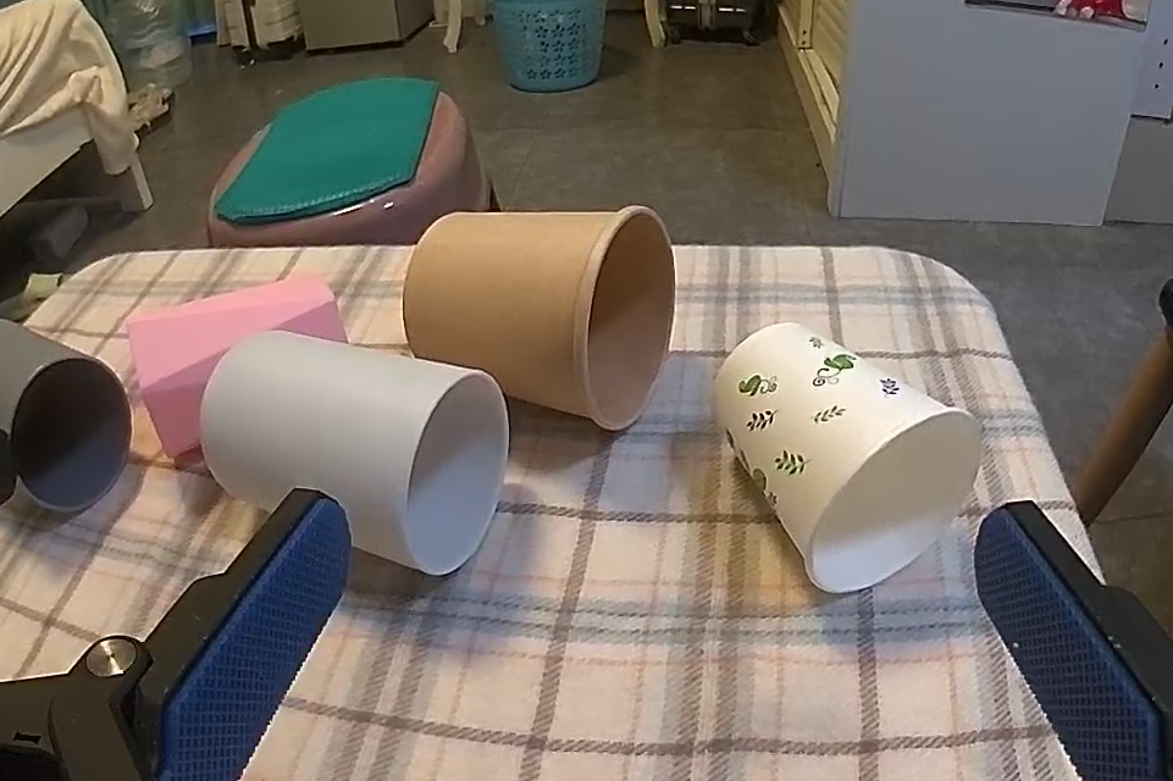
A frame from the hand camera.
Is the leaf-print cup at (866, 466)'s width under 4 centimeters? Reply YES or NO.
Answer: NO.
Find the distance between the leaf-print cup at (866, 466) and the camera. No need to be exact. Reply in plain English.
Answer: Around 20 centimeters.
